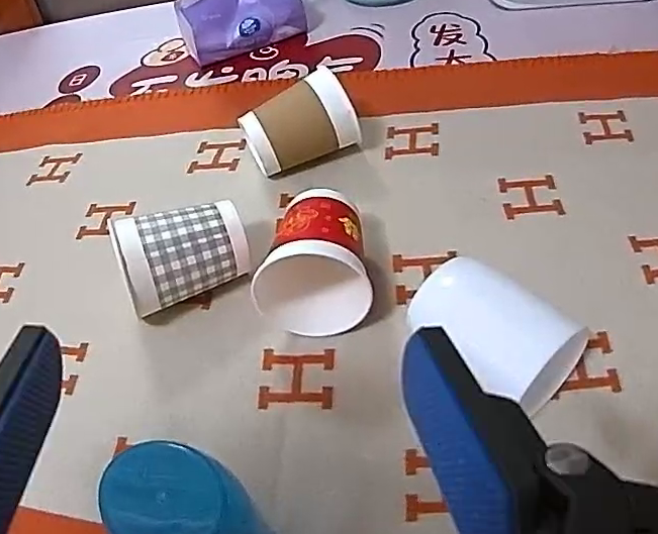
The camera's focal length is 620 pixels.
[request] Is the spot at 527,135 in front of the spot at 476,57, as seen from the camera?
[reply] yes
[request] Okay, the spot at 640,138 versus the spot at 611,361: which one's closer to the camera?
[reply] The spot at 611,361 sits closer.
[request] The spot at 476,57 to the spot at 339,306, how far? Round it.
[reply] Around 0.34 metres, point to point.
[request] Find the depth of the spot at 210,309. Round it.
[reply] It's 0.42 metres away.
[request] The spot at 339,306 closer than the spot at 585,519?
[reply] no
